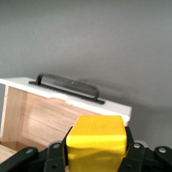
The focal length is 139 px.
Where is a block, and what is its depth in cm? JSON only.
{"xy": [96, 137], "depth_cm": 10.9}
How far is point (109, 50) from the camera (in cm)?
43.8
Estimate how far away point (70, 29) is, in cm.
45.2
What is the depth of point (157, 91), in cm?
43.0
